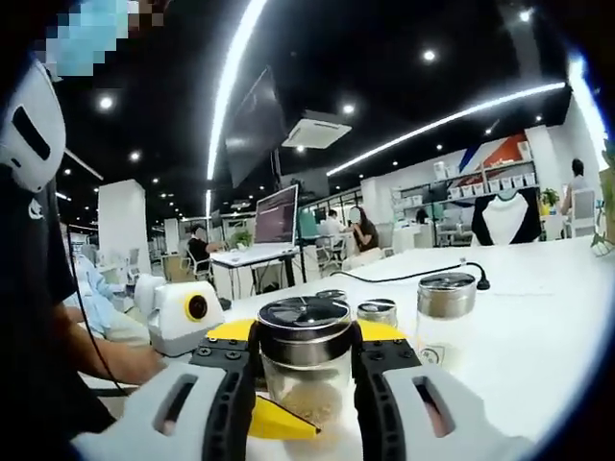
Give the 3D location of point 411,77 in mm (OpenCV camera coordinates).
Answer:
(1473, -2138, 1935)

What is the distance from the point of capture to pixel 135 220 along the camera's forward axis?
350.2cm

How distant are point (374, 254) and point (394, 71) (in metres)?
2.46

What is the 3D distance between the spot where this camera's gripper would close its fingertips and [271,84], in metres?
0.77

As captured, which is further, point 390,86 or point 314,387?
point 390,86

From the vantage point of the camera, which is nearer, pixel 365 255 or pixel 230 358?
pixel 230 358

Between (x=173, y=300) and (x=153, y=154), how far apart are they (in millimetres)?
4185

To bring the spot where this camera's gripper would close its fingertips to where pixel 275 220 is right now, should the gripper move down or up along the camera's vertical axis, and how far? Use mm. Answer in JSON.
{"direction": "up", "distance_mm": 98}

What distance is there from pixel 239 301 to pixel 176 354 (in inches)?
17.93

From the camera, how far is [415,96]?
2.36m

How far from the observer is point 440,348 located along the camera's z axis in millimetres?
117

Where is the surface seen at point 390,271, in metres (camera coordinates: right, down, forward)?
(0.303, 0.146, 0.674)

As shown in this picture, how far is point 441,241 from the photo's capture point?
3500mm

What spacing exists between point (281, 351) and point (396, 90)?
336.1 cm

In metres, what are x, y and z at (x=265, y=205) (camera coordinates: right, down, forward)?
(-0.192, -0.121, 0.950)

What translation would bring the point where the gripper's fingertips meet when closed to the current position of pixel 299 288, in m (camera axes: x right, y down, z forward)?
(-0.033, 0.132, 0.510)

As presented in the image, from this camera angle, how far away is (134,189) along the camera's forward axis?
3.38 m

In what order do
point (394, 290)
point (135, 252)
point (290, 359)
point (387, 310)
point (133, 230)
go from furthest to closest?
point (133, 230) → point (135, 252) → point (394, 290) → point (387, 310) → point (290, 359)

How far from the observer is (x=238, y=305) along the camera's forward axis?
1.677ft

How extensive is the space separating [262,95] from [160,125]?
9.118 feet

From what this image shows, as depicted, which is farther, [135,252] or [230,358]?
[135,252]

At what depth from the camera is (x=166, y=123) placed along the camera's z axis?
2216 mm

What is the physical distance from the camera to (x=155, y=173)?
3554mm

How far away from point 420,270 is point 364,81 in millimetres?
2680

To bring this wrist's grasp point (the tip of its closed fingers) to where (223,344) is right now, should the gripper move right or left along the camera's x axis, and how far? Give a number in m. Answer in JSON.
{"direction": "left", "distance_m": 0.048}

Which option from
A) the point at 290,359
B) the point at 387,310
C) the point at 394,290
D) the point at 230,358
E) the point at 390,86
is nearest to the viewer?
the point at 230,358

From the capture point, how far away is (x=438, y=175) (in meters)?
4.03
